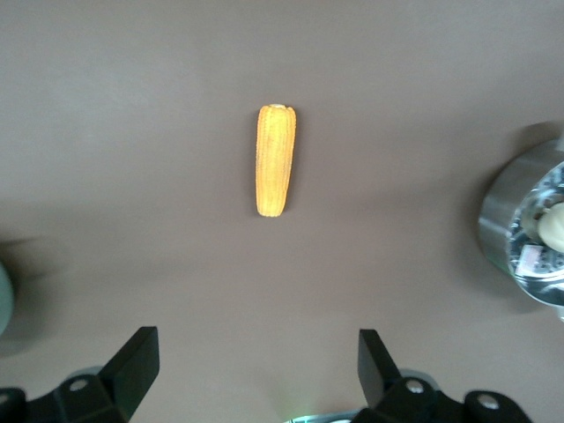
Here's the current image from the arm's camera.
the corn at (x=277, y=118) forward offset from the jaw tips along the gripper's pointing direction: 29.7 centimeters
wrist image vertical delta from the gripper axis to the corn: up 14.9 centimeters
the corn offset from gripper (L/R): right 0.4 centimeters
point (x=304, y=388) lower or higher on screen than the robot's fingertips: lower
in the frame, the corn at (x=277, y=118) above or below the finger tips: above
